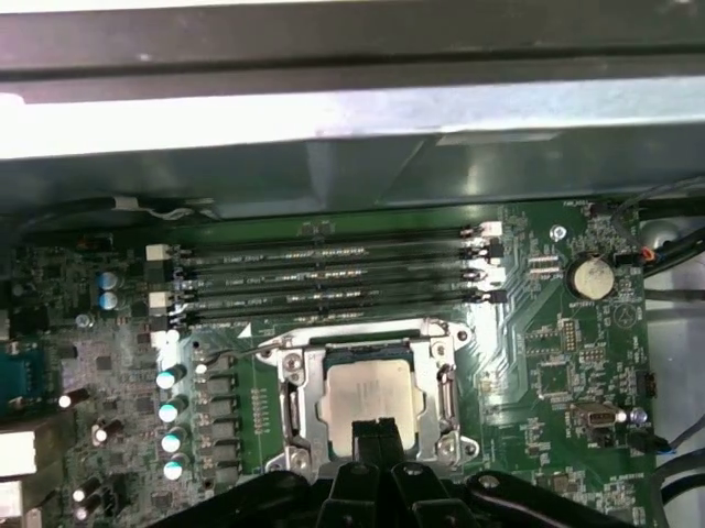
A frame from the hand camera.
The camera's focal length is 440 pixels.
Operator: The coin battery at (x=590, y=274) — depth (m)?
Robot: 0.211 meters
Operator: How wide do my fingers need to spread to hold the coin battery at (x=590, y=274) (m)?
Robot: 0.023 meters
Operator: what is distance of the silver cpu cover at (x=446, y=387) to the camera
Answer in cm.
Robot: 20.6 centimeters
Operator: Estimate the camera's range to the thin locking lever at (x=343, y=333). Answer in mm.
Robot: 206 millimeters
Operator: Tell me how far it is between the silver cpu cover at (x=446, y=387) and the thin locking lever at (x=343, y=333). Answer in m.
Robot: 0.055 meters
